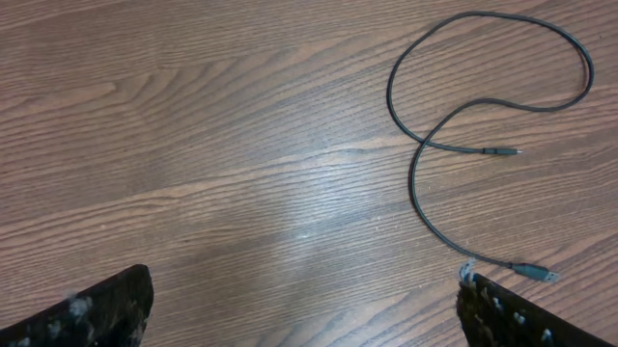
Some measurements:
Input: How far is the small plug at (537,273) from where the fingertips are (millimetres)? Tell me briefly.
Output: The distance from the fingertips to the small plug at (537,273) is 338 millimetres.
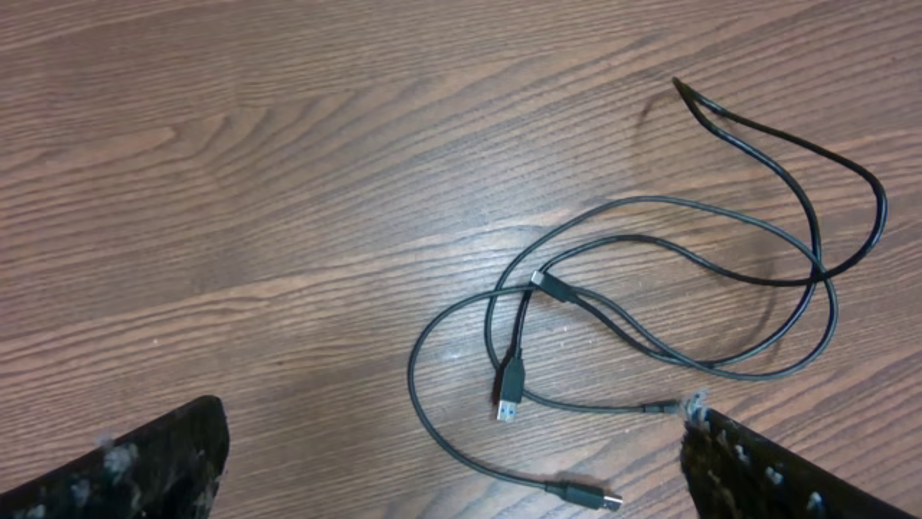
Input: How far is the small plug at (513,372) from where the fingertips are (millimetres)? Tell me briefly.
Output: The distance from the fingertips to the small plug at (513,372) is 217 millimetres.
